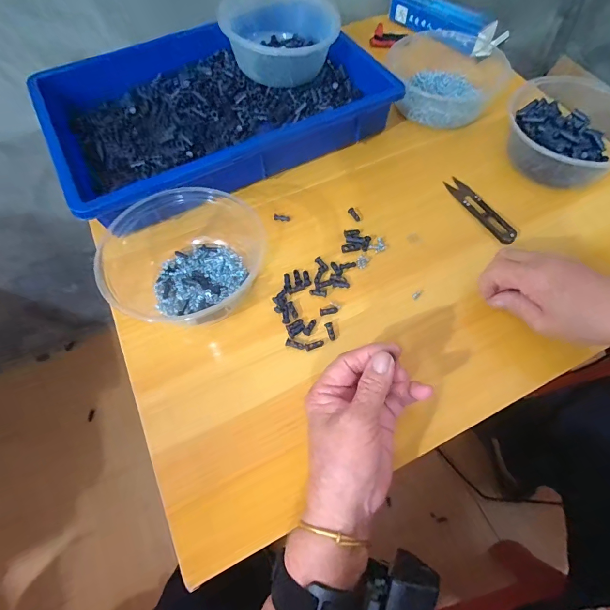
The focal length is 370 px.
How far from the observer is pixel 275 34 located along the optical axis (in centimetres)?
51.6

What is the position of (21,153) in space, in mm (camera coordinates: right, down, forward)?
(-418, -224, 577)

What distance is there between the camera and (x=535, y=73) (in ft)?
2.798

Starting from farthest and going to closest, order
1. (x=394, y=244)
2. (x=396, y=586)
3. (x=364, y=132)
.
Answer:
(x=364, y=132), (x=394, y=244), (x=396, y=586)

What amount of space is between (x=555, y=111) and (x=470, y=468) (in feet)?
2.067

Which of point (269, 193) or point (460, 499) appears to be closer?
point (269, 193)

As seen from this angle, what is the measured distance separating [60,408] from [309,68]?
86.2 centimetres

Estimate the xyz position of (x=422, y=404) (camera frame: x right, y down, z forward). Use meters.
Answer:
(0.098, 0.082, 0.301)

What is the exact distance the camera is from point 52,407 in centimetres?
86.7

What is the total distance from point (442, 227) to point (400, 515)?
1.864 ft

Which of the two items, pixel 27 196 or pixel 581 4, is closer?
pixel 27 196

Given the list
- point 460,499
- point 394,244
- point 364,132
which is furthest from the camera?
point 460,499

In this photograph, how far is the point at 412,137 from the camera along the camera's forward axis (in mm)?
460

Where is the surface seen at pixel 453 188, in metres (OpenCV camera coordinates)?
(0.171, -0.133, 0.415)

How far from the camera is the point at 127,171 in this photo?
1.379ft

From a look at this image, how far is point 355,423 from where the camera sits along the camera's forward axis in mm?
235

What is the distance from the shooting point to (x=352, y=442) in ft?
0.759

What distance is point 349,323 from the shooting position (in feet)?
1.115

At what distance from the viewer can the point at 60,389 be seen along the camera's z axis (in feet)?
2.868

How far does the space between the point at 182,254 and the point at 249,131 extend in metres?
0.192

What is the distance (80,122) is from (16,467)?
75.1cm

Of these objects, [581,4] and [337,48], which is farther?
[581,4]

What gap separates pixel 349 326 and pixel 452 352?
95 mm
